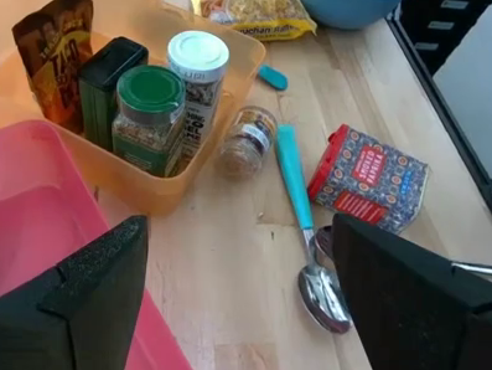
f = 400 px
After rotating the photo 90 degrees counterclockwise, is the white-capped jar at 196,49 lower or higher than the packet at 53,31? higher
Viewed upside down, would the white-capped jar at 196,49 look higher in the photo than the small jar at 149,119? no
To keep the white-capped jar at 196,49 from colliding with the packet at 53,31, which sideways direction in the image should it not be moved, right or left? left
